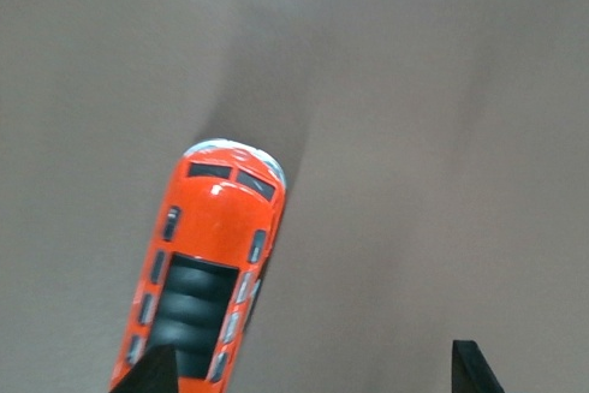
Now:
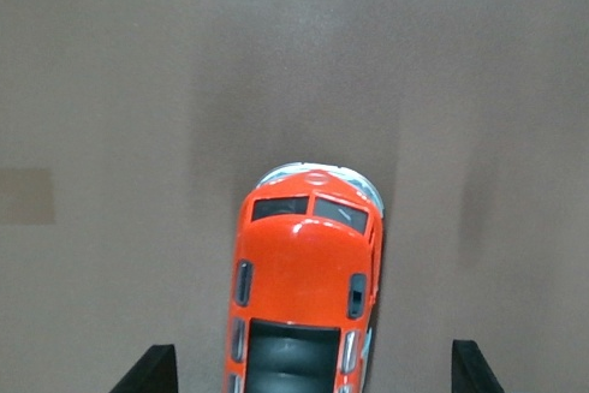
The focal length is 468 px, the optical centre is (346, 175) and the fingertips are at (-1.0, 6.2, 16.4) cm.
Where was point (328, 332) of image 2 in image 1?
[230, 270]
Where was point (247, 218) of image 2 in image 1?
[181, 174]
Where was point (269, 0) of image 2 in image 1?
[225, 4]
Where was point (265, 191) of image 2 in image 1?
[198, 157]
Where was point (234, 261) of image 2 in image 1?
[165, 205]
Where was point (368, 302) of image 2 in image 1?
[264, 251]
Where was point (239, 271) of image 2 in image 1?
[169, 213]
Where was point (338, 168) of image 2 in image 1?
[256, 150]
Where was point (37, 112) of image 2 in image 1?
out of view
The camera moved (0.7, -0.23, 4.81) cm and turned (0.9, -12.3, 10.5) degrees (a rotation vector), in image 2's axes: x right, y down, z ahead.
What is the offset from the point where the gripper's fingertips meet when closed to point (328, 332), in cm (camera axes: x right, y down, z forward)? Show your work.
Match in image 1: (230, 270)
Lens distortion: small
Without the rotation = (230, 270) rotated by (-0.9, 12.3, -10.5) degrees = (351, 285)
Disparity in y = 285 - 332 = -47 px
Pixels from centre = 285 - 175 = 110 px
Depth = (focal length * move down - pixels from centre * move ahead) / disparity = (468 * (-0.23) - 110 * 4.81) / (-47) = (-107.64 - 529.1) / (-47) = -636.74 / (-47) = 13.5 cm
Right of the camera = (x - centre x) * depth / focal length = (328 - 346) * 13.5 / 468 = -0.5 cm
Down from the camera = (y - centre y) * depth / focal length = (332 - 175) * 13.5 / 468 = 4.5 cm
Offset = (right, down, depth) - fingertips = (-0.5, 4.5, 13.5) - (-1.0, 6.2, 16.4) = (0.5, -1.7, -2.9) cm
Would the fingertips close on that exact spot? no
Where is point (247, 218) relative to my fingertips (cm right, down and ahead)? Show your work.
Match in image 1: (181, 174)
Lens distortion: small
Without the rotation = (181, 174) rotated by (-0.9, 12.3, -10.5) degrees = (290, 201)
Disparity in x = 290 - 247 = 43 px
Pixels from centre = 290 - 346 = -56 px
Depth = (focal length * move right - pixels from centre * move ahead) / disparity = (468 * 0.7 - (-56) * 4.81) / 43 = (327.6 - (-269.36)) / 43 = 596.96 / 43 = 13.9 cm
Right of the camera = (x - centre x) * depth / focal length = (247 - 346) * 13.9 / 468 = -2.9 cm
Down from the camera = (y - centre y) * depth / focal length = (218 - 175) * 13.9 / 468 = 1.3 cm
Offset = (right, down, depth) - fingertips = (-2.9, 1.3, 13.9) - (-1.0, 6.2, 16.4) = (-1.9, -4.9, -2.5) cm
Would the fingertips close on that exact spot? no
